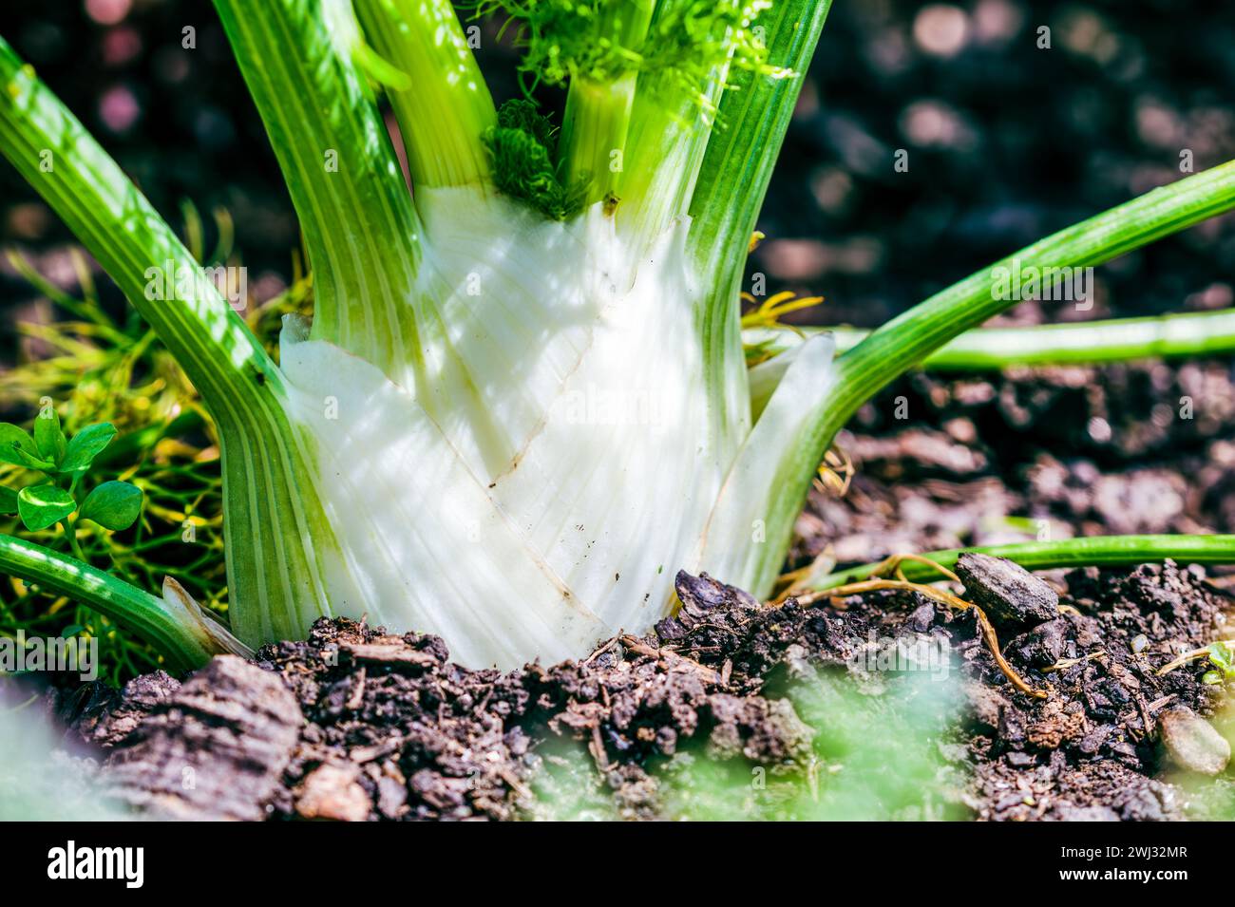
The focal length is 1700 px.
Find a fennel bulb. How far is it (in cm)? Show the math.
Position in the image: (526, 440)
Endpoints: (423, 629), (678, 221)
Span in pixels = √((678 − 423)² + (629 − 221)²) = 481 px
True span ≈ 8.4 cm
Distance from the camera = focal length × true span / span in pixels = 1700 × 8.4 / 481 = 29.7 cm
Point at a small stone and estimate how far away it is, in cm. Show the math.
Position in the image: (1007, 590)
Endpoints: (956, 564), (1057, 616)
Span in pixels = √((1057 − 956)² + (616 − 564)²) = 114 px
True span ≈ 2.0 cm
Distance from the camera = focal length × true span / span in pixels = 1700 × 2.0 / 114 = 29.8 cm
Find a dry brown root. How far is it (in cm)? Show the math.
Position in the image: (934, 596)
Endpoints: (806, 594), (1045, 692)
Span in pixels = √((1045 − 806)² + (692 − 594)²) = 258 px
True span ≈ 4.9 cm
Distance from the camera = focal length × true span / span in pixels = 1700 × 4.9 / 258 = 32.3 cm
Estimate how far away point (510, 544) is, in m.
0.29
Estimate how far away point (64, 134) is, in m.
0.27
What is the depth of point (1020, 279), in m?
0.32
